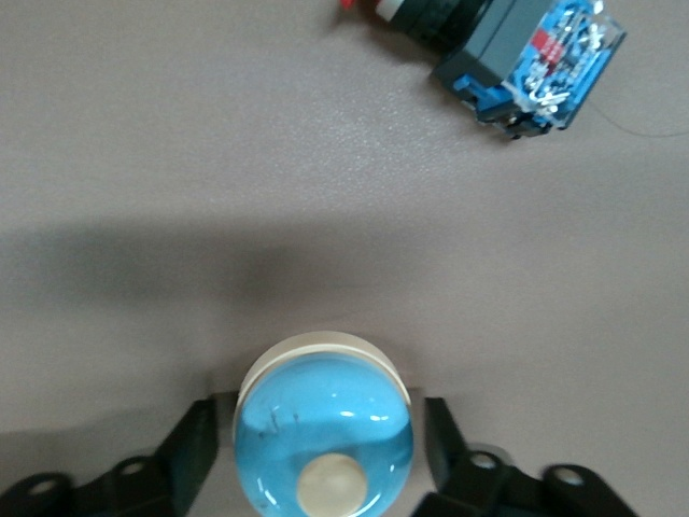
The camera is separated from the bell located at 323,430 by 12.0 cm.
The camera is separated from the point at 408,144 by 14.4 cm.
The camera is separated from the point at 166,357 by 14.6 cm.
